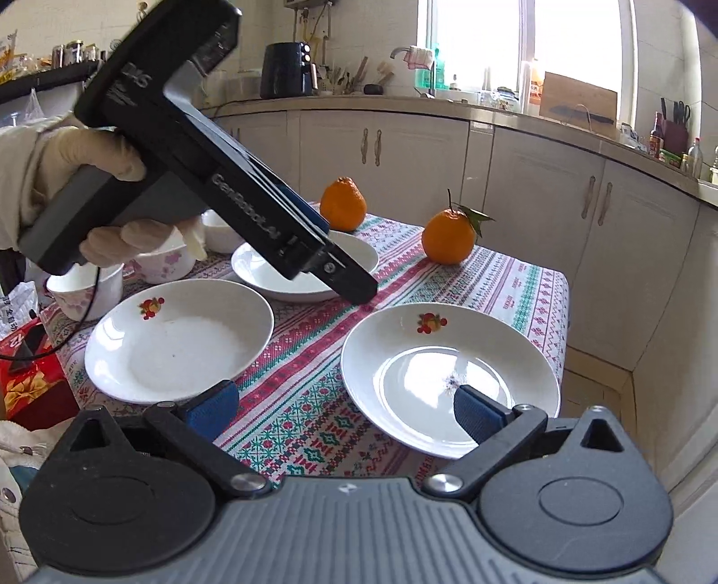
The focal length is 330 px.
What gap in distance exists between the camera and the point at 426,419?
9.30 inches

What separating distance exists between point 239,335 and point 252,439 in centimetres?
11.3

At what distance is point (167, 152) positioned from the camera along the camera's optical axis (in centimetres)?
11.0

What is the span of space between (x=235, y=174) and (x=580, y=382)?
4.362ft

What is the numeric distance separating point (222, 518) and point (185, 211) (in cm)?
15.1

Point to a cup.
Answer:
(85, 288)

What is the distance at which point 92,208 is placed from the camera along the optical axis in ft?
0.428

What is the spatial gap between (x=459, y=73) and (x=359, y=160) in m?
0.775

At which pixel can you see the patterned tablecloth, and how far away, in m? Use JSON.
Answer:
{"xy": [507, 288], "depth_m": 0.440}

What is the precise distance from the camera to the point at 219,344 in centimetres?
30.0

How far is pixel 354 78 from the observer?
4.936 ft

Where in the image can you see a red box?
(26, 382)

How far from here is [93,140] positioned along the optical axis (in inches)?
4.28

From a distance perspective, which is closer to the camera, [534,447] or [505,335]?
[534,447]

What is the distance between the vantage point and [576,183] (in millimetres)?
817

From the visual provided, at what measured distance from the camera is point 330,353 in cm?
30.7

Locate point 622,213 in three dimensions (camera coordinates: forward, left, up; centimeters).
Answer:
(75.1, -86.3, 29.5)

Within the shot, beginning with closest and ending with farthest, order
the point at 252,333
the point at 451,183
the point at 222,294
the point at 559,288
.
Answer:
the point at 252,333
the point at 222,294
the point at 559,288
the point at 451,183

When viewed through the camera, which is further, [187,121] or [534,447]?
[187,121]

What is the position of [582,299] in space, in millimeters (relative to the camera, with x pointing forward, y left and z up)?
(955, -820, 28)
